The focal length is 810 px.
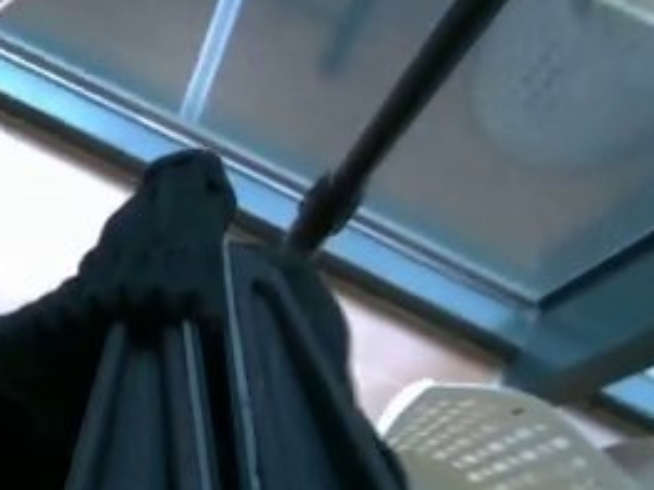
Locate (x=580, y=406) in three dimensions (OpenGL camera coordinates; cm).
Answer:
(42.0, -27.9, -148.5)

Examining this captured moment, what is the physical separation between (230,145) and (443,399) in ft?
1.966

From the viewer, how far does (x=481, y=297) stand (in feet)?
4.932

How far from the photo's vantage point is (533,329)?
1.467 m

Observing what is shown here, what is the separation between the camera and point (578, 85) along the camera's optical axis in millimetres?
1069

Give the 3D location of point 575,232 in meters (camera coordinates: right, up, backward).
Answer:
(0.358, 0.015, -1.317)

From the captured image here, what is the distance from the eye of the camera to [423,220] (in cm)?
143.1

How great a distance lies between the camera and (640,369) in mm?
1219

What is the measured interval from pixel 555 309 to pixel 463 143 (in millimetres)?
371

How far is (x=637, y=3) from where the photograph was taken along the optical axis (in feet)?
3.110

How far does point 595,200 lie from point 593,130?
14.0 cm

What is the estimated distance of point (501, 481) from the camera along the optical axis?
1.221 metres

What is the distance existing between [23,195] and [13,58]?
10.06 inches

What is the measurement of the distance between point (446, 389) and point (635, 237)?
431 millimetres

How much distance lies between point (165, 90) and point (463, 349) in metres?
0.690

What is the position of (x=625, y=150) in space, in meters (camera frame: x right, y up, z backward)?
(0.364, 0.115, -1.135)

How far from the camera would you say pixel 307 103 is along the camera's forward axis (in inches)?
49.55

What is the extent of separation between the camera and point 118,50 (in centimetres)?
131.3
